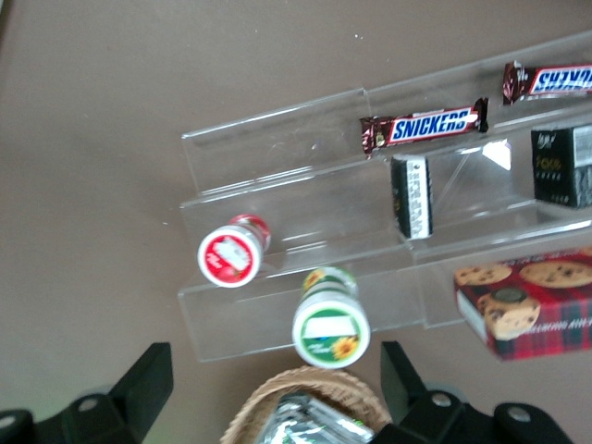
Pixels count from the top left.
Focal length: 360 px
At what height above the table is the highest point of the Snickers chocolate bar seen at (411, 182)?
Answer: 14.2 centimeters.
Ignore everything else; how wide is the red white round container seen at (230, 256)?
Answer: 5.2 centimeters.
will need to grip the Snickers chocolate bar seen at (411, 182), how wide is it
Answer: 3.5 centimeters.
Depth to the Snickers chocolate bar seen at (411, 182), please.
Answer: 32.1 centimeters.
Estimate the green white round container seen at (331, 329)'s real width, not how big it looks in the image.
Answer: 5.4 centimeters.
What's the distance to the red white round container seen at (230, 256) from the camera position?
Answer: 31.7 centimeters.
